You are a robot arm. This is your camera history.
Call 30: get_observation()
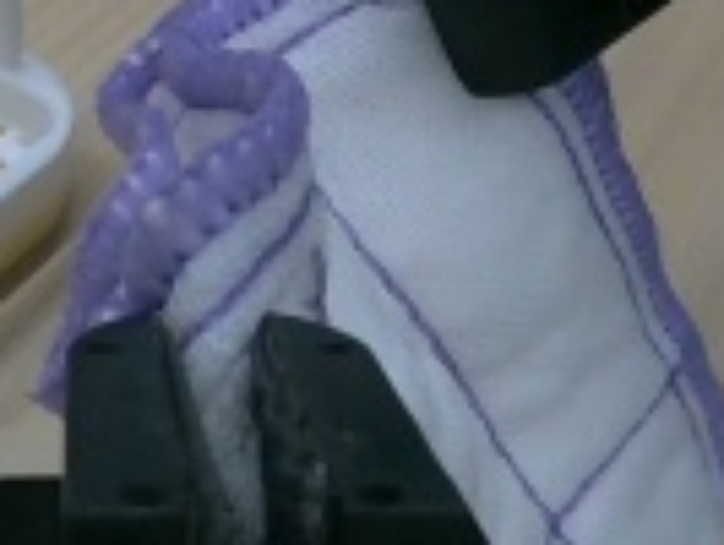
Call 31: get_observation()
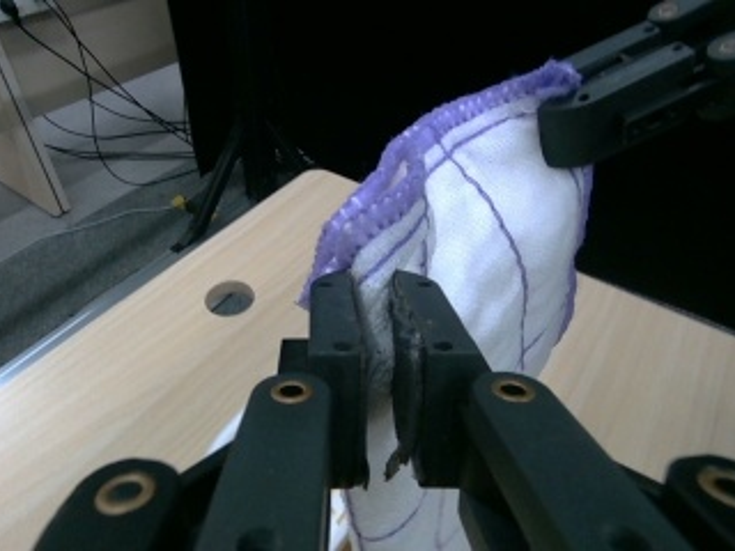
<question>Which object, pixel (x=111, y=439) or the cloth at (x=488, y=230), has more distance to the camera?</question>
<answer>Pixel (x=111, y=439).</answer>
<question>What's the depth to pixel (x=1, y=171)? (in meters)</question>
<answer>1.571 m.</answer>
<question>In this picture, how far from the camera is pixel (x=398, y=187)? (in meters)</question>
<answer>0.124 m.</answer>
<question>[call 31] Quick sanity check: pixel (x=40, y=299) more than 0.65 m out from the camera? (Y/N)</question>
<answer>Y.</answer>
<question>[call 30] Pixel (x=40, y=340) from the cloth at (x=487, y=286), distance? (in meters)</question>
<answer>0.157 m.</answer>
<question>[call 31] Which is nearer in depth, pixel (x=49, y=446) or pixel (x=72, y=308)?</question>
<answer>Pixel (x=49, y=446).</answer>
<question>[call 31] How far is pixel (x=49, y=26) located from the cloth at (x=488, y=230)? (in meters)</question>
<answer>1.580 m.</answer>
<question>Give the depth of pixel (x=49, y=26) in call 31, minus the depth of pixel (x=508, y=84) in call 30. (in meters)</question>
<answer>1.108 m.</answer>
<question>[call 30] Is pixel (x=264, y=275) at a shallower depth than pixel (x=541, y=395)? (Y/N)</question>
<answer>Y.</answer>
